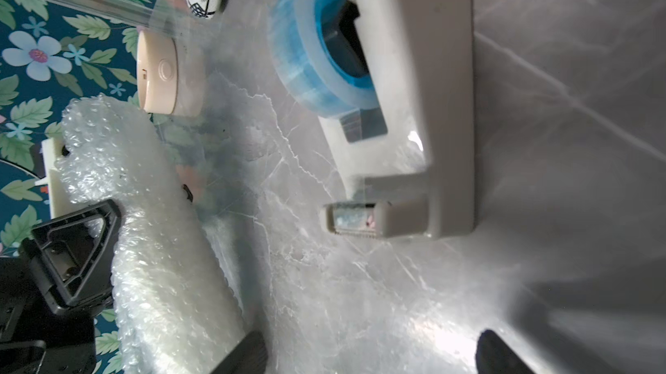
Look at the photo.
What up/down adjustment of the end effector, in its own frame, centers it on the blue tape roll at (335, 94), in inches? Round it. You'd move 3 in up.
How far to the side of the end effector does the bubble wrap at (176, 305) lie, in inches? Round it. 5 in left or so.
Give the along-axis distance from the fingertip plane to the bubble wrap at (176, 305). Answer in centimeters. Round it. Around 8 cm forward.
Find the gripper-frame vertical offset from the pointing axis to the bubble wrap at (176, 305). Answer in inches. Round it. You'd move 3 in down.
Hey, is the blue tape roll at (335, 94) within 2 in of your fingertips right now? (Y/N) N
